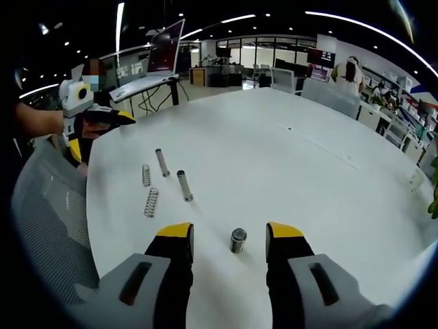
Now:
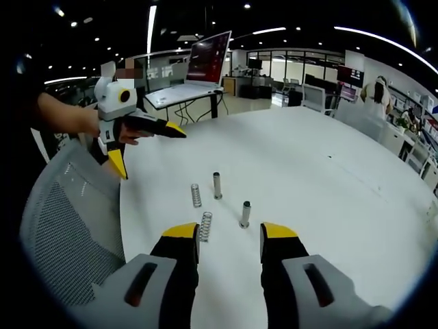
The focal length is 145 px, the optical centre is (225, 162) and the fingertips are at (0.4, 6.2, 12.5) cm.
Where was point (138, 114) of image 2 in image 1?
[95, 108]
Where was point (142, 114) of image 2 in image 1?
[98, 107]
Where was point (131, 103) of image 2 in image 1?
[88, 99]
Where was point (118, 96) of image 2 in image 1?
[76, 94]
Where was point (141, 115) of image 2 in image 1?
[97, 109]
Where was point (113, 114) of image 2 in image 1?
[74, 111]
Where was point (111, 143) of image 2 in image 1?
[72, 135]
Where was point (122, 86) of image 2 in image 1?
[80, 85]
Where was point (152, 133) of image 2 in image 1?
[108, 124]
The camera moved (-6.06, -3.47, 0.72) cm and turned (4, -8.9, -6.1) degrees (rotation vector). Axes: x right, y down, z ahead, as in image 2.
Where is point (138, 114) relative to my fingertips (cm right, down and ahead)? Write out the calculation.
In image 1: (95, 108)
Lens distortion: too large to triangulate
Depth by eye ~ 24.1 cm
Right of the camera ~ -17.2 cm
Down from the camera ~ -9.4 cm
Offset = (right, down, depth) - fingertips = (-17.2, -9.4, 24.1) - (0.4, 6.2, 12.5) = (-17.6, -15.6, 11.6) cm
If I closed now, would that point be between the fingertips? no
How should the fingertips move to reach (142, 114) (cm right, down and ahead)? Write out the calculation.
In image 1: (98, 107)
Lens distortion: too large to triangulate
Depth by eye ~ 24.8 cm
Right of the camera ~ -16.8 cm
Down from the camera ~ -9.7 cm
Offset = (right, down, depth) - fingertips = (-16.8, -9.7, 24.8) - (0.4, 6.2, 12.5) = (-17.2, -15.9, 12.3) cm
If I closed now, would that point be between the fingertips? no
